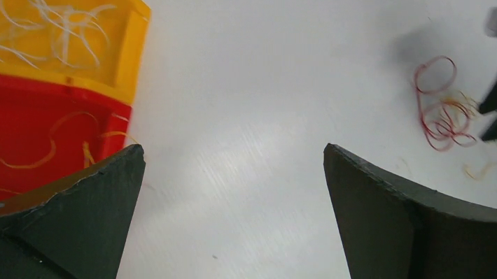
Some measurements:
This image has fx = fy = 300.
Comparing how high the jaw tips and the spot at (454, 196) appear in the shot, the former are higher.
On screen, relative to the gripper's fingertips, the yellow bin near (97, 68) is higher.
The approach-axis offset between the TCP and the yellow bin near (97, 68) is 7.2 inches.
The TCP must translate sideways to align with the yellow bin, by 6.6 inches left.
